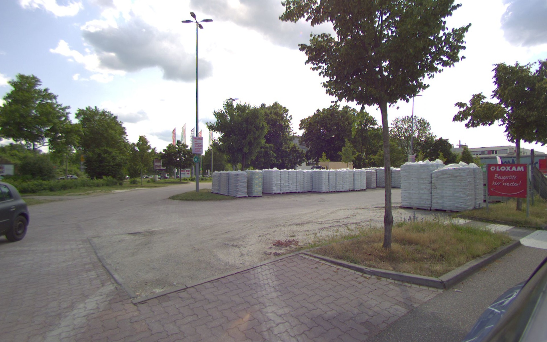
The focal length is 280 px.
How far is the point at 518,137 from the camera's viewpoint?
32.5 feet

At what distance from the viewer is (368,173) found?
29273mm

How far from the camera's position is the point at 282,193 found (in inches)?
853

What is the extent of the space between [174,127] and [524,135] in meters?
64.0

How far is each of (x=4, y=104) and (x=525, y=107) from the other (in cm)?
4656

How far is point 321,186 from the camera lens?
74.6ft

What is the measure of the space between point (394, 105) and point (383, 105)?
2.42 ft

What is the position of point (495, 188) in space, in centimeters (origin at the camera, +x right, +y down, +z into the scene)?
(725, 65, 911)

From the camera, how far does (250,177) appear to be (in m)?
18.7

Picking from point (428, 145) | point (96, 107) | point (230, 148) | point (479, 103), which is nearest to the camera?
point (479, 103)

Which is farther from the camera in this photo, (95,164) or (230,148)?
(95,164)

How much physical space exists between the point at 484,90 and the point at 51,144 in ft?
152

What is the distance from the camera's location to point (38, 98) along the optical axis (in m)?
35.8

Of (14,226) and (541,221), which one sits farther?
(541,221)

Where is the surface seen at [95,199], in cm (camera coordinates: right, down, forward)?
(-1139, 196, 1846)

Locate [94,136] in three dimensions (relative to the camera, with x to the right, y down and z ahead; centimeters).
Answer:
(-3104, -540, 4995)

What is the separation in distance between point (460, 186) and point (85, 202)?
18.8m

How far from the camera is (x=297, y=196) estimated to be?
61.1 feet

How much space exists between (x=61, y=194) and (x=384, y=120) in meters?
24.2

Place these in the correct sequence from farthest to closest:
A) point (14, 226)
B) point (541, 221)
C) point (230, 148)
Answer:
point (230, 148) > point (541, 221) > point (14, 226)

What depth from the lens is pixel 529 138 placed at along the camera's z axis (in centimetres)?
1027

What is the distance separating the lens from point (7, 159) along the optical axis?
2826 inches

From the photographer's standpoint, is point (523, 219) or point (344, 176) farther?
point (344, 176)
